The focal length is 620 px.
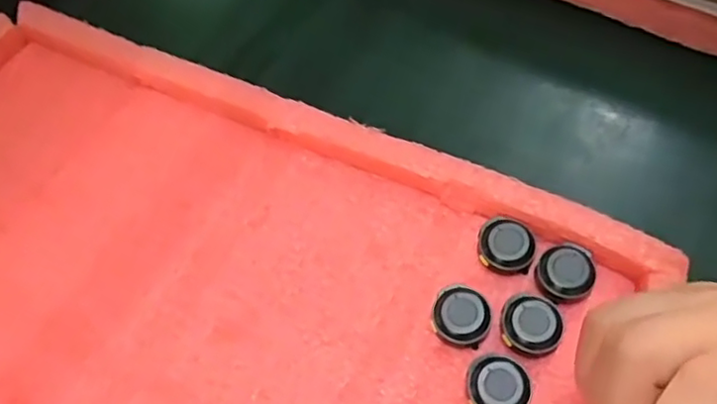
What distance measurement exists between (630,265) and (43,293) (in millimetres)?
311

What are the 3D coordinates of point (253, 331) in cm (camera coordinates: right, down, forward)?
(-5.5, 6.8, 32.7)

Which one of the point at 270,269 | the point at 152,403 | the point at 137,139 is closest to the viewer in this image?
the point at 152,403

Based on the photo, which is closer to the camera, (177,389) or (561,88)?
(177,389)

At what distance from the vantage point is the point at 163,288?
13.34 inches

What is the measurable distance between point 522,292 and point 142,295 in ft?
0.665

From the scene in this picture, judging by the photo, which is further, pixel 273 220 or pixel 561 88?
pixel 561 88

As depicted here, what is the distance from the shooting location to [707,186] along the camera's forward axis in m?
0.386

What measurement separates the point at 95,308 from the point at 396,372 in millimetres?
164

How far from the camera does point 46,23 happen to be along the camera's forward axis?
0.420 m

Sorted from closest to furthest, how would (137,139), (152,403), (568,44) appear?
(152,403) < (137,139) < (568,44)

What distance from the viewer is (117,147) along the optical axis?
38.9cm

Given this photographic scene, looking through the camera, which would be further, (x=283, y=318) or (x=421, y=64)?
(x=421, y=64)

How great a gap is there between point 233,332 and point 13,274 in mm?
129

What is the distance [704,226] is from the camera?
384mm

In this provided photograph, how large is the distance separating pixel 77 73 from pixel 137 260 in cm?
15.5

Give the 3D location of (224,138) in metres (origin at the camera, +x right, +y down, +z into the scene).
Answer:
(-0.083, -0.039, 0.384)

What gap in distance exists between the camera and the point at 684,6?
1.280ft

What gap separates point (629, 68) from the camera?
0.420m

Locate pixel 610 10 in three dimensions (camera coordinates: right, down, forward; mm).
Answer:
(172, -131, 424)

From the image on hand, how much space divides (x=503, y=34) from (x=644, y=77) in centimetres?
9.9

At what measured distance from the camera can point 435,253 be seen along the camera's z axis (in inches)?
13.43

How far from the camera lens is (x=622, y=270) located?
0.323 metres
